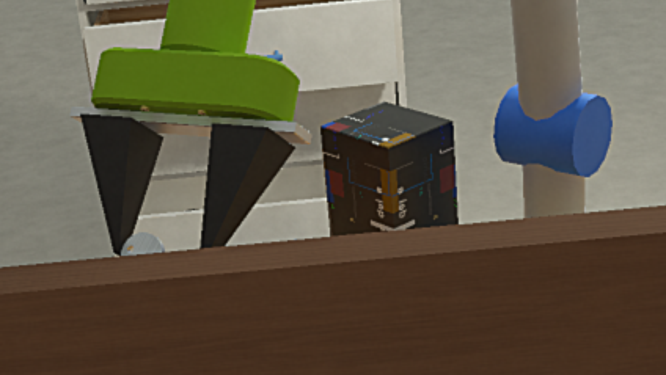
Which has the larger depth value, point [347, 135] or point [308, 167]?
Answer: Point [308, 167]
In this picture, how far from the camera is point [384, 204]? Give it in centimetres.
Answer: 108.3 cm
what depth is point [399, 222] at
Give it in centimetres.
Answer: 108.5 cm
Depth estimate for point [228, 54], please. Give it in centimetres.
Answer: 74.9 cm
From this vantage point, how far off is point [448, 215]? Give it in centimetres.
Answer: 112.0 cm
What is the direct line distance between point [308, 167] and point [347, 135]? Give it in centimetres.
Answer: 157.3 cm
